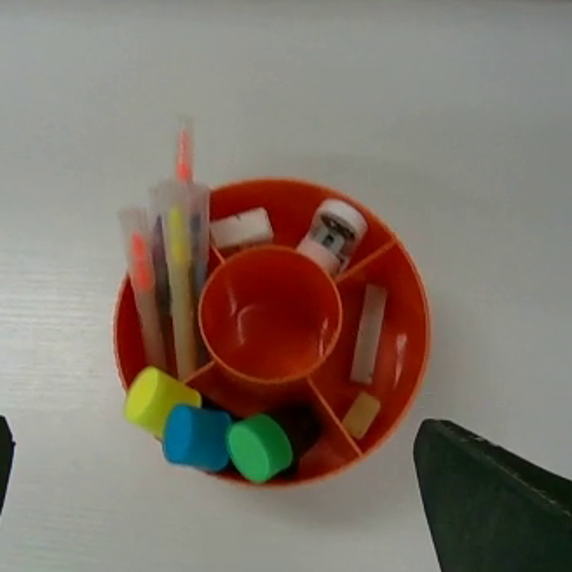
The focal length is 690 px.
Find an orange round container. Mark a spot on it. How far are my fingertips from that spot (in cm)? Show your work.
Where the fingertips would meet: at (208, 433), depth ≈ 14.9 cm
Orange round container: at (278, 321), depth ≈ 37.7 cm
Forward = object depth - fingertip depth = 37.7 - 14.9 = 22.8 cm
Right of the fingertips ≈ 3.8 cm
Down from the fingertips ≈ -2.9 cm
Total distance = sqrt(forward^2 + right^2 + down^2) = sqrt(22.8^2 + 3.8^2 + (-2.9)^2) = 23.3 cm
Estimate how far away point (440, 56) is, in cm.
44.4
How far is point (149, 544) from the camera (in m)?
0.395
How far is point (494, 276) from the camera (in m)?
0.412
